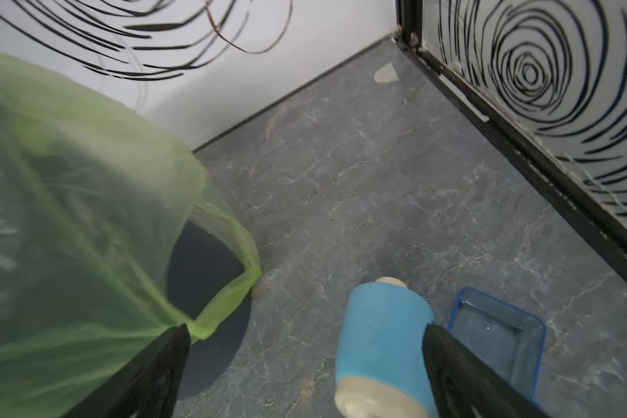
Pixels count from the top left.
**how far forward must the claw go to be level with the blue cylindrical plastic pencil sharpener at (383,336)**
2.9 centimeters

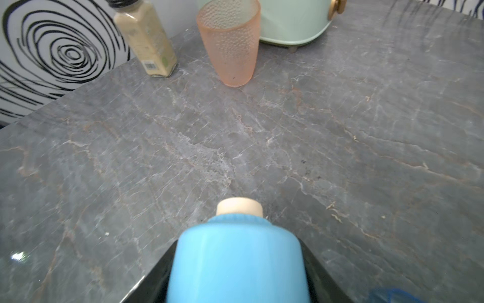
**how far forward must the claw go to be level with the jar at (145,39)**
20.1 centimeters

